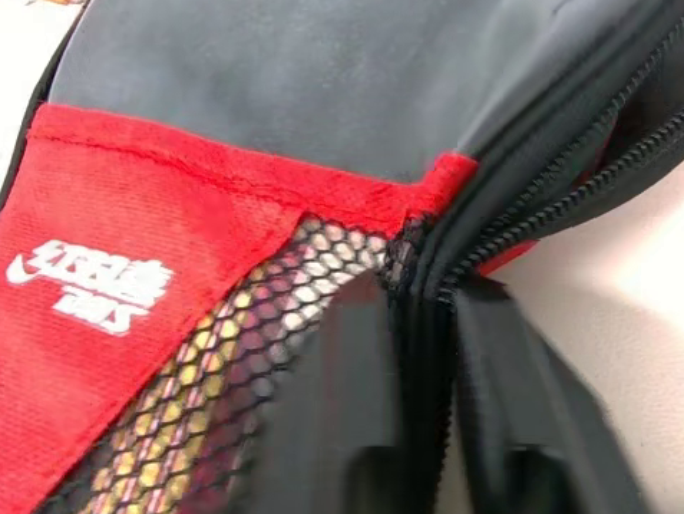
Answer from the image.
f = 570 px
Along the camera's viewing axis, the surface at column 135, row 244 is 4.3 inches out.
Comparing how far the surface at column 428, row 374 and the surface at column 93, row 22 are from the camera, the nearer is the surface at column 428, row 374.
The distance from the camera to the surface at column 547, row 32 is 3.8 inches.
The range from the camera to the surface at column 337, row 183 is 4.1 inches.
